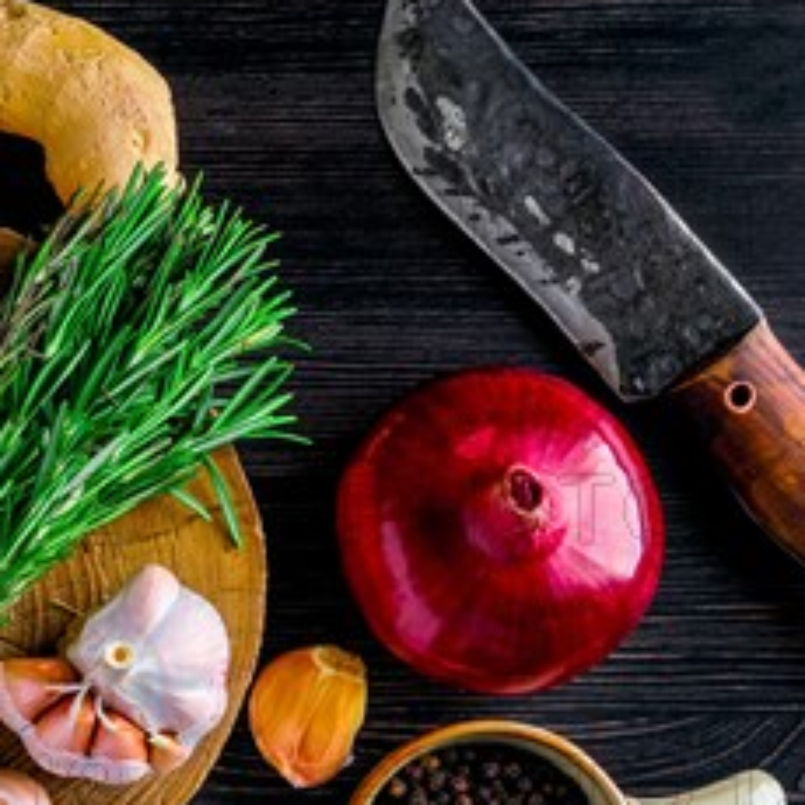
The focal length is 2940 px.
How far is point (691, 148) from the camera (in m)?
0.786
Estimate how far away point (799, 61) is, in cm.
78.6
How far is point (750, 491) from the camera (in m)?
0.769
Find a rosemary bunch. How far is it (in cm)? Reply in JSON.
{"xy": [1, 484], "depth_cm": 69.7}
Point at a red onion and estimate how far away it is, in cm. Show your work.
Location: (498, 530)
Endpoints: (386, 414), (614, 645)
Size in the image = sqrt((614 - 386)^2 + (645 - 414)^2) = 325 px
Real size: about 8.1 cm
Distance = focal length * real size / size in the image = 2940 * 8.1 / 325 = 73.3 cm
